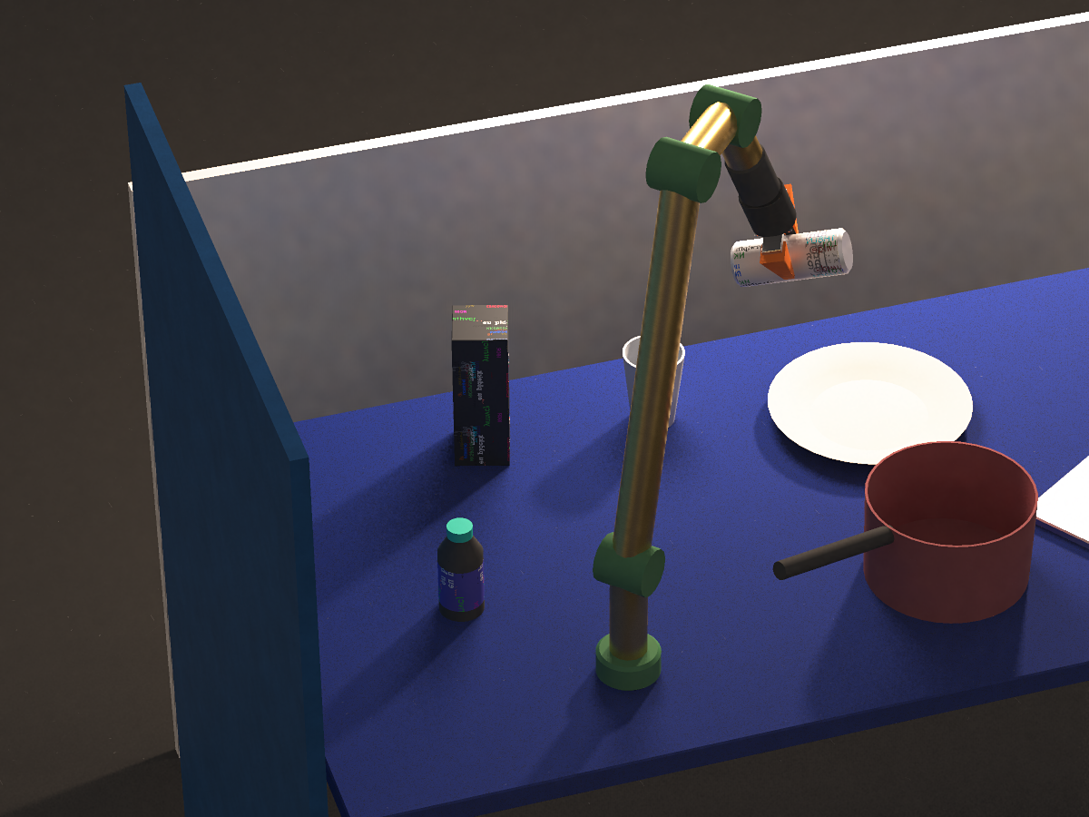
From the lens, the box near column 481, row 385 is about 475 centimeters away.
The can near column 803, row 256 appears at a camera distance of 455 centimeters.
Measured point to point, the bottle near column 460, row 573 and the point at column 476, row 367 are 31 centimeters apart.
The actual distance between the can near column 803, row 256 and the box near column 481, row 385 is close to 45 centimeters.
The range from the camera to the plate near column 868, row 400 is 492 centimeters.
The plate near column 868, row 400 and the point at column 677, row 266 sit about 73 centimeters from each other.
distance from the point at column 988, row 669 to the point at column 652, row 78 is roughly 253 centimeters
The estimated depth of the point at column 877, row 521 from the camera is 455 centimeters.
